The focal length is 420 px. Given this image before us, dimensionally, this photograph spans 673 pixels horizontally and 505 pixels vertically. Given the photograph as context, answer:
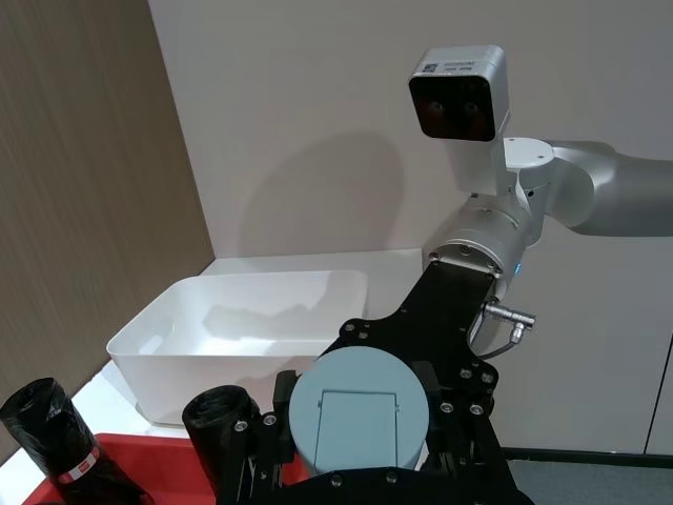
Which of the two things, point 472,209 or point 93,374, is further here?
point 93,374

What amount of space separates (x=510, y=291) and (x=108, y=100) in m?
0.876

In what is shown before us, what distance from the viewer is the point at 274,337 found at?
2.121 feet

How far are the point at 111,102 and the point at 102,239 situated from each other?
0.757 ft

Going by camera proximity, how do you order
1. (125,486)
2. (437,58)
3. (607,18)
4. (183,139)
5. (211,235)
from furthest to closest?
1. (211,235)
2. (183,139)
3. (607,18)
4. (125,486)
5. (437,58)

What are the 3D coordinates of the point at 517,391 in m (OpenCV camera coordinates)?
(0.450, 0.363, 1.033)

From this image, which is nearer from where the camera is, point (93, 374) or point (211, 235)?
point (93, 374)

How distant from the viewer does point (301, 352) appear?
24.36 inches

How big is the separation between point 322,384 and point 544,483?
1190mm

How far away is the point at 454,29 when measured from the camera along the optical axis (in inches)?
28.92

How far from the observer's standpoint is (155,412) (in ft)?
1.630

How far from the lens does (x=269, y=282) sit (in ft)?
2.012

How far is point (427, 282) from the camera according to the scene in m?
0.264

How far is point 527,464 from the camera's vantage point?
43.93 inches

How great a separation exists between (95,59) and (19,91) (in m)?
0.161

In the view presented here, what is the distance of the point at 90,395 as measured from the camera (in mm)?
582

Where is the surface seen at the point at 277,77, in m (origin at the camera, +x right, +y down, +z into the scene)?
(-0.120, -0.331, 0.806)

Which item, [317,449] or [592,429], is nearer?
[317,449]

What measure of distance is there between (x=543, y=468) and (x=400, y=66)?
1.080m

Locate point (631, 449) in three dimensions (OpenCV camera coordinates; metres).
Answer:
(0.756, 0.523, 1.059)

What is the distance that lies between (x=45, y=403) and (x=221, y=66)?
684 mm

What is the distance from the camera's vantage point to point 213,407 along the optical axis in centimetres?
29.5

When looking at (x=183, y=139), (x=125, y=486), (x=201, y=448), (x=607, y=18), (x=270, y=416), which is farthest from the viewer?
(x=183, y=139)
